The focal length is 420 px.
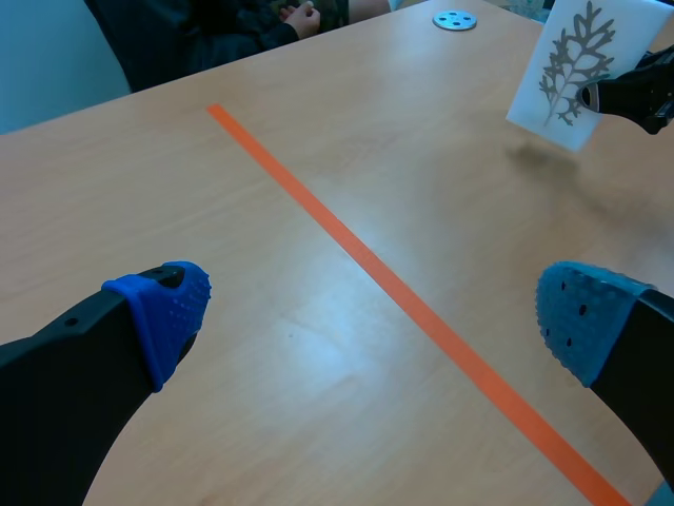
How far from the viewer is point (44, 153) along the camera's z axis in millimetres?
476

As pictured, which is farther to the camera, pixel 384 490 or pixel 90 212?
pixel 90 212

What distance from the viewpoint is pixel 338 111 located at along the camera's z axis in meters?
0.525

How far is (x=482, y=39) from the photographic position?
2.136 ft

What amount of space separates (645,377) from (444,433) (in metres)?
0.229

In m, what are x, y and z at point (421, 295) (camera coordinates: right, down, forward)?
(0.070, 0.030, 0.358)

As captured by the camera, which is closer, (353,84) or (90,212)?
(90,212)

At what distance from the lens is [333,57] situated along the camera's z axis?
61.0cm

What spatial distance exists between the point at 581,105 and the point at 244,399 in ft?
1.377

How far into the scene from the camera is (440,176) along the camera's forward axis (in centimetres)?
45.2

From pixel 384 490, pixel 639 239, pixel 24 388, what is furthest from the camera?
pixel 639 239

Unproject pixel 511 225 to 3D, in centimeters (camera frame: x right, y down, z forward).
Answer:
(16.9, -3.6, 40.9)

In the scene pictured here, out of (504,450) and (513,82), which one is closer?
(504,450)

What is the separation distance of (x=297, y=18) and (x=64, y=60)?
1.492 feet

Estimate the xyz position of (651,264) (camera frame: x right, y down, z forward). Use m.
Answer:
(0.289, 0.002, 0.381)

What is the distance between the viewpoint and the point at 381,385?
1.015 ft

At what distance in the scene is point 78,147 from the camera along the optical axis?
48.3cm

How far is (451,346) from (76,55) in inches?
33.88

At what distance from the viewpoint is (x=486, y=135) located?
49.9 cm

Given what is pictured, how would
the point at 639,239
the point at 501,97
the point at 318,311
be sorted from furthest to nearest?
the point at 501,97 > the point at 639,239 > the point at 318,311

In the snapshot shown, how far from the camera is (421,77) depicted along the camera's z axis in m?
0.577

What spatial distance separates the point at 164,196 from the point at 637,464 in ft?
1.514

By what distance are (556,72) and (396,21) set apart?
0.359 m
